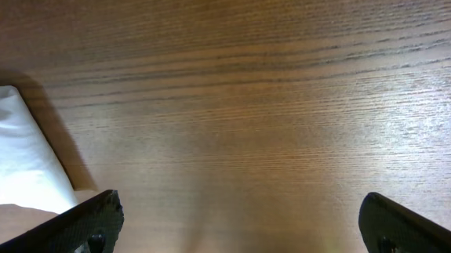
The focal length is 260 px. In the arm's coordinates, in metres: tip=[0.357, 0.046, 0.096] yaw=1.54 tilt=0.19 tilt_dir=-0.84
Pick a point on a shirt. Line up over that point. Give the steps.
Shirt: pixel (24, 159)
Where the gripper would land: (262, 82)
Offset right in the image ≈ -0.233 m
Offset up in the image ≈ -0.096 m
Image right, in the arm's axes = (cos(yaw), sin(yaw)) = (cos(1.54), sin(1.54)) = (0.031, 1.000)
Image up, in the arm's axes = (-sin(yaw), cos(yaw)) = (-1.000, 0.031)
Move = offset right × image right + offset up × image up = -0.233 × (0.031, 1.000) + (-0.096) × (-1.000, 0.031) = (0.089, -0.236) m
Goal = tip + move = (0.357, 0.046) + (0.089, -0.236) = (0.446, -0.190) m
Distance to move = √(0.089² + (-0.236)²) = 0.252 m
Lined up to begin with (within 0.02 m)? 0.252 ≥ 0.02, so no
